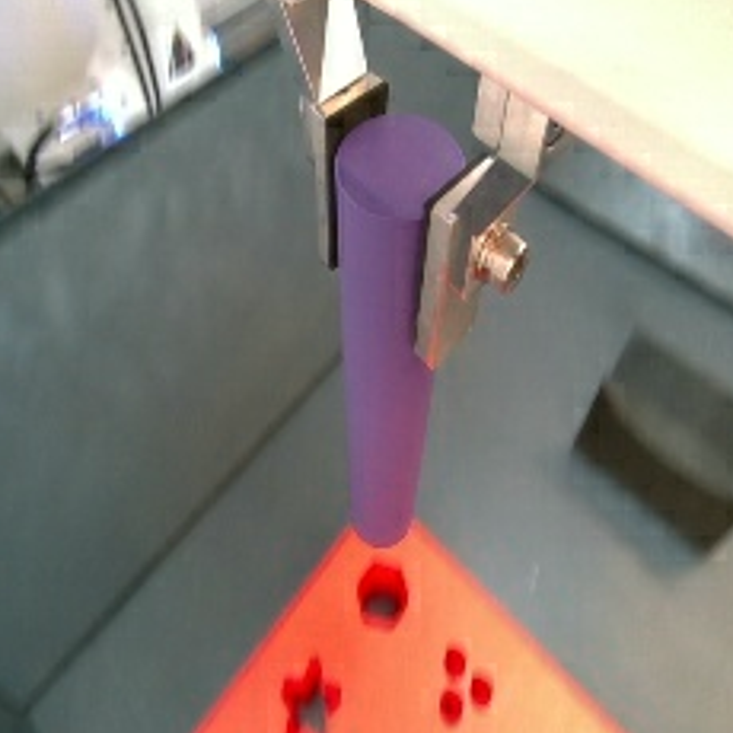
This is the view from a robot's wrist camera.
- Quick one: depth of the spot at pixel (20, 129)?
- 679 mm
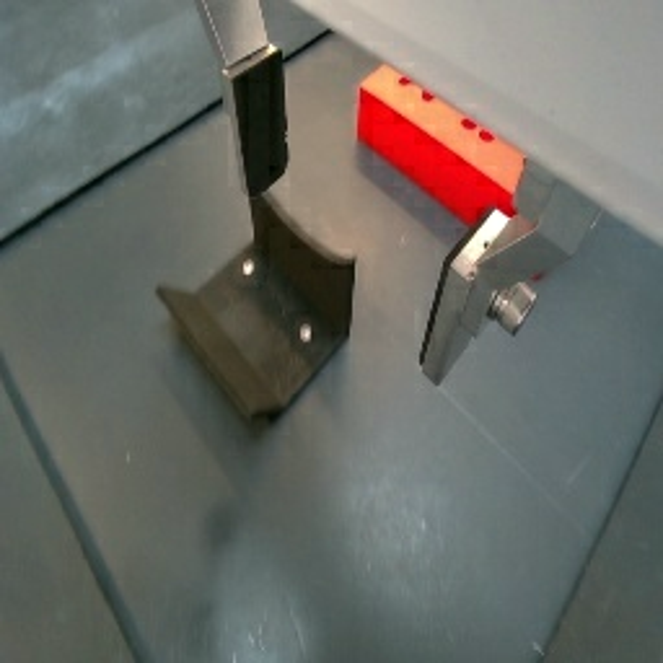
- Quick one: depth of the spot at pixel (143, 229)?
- 401 mm
